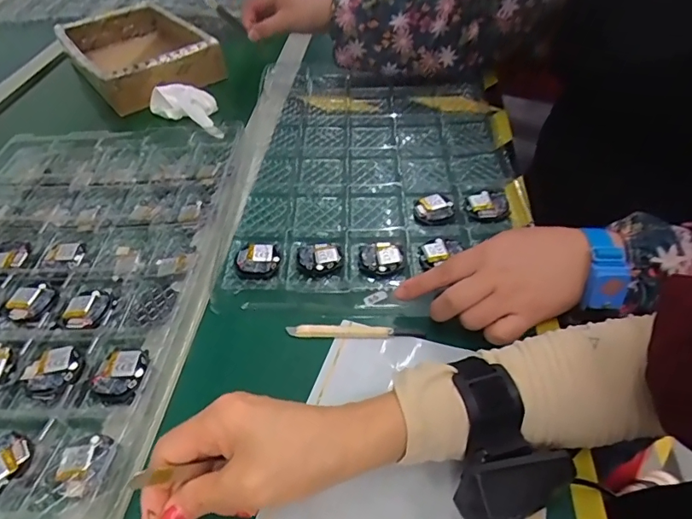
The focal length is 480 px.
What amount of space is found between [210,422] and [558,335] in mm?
223

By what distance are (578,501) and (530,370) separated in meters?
0.086

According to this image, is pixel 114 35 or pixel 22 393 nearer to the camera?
pixel 22 393

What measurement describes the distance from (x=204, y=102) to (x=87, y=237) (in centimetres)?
27.3

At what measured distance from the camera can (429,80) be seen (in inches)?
26.60

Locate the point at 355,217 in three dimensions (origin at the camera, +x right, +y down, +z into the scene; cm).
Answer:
(1.0, -4.4, 50.3)

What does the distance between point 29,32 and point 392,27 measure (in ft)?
2.592

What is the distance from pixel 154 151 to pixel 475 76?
44.6 cm

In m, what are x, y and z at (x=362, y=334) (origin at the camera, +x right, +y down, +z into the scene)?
(0.013, 0.061, 0.398)

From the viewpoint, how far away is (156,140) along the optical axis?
57.5cm

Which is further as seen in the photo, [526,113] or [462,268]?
[526,113]

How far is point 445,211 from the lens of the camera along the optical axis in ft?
1.618

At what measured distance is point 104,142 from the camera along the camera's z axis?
581mm

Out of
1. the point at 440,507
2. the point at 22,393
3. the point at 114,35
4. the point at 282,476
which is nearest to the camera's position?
the point at 282,476

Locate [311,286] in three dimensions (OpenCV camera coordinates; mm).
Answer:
(-32, 24, 438)

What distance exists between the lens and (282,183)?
21.11 inches

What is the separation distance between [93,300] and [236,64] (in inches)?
22.93

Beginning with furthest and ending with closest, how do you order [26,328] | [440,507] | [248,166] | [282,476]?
[248,166]
[26,328]
[440,507]
[282,476]

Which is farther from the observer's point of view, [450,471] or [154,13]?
[154,13]

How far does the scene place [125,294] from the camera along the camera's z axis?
1.413 ft

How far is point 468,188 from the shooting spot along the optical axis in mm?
517

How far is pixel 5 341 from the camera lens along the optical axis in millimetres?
401

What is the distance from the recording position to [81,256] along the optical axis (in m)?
0.467
